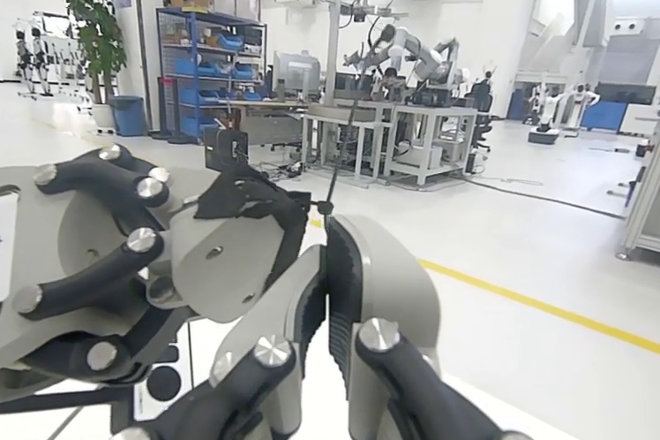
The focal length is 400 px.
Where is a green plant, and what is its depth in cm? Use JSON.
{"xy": [88, 0], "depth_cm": 446.1}
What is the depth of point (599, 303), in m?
2.043
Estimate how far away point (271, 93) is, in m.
4.373
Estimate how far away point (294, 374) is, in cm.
8.1
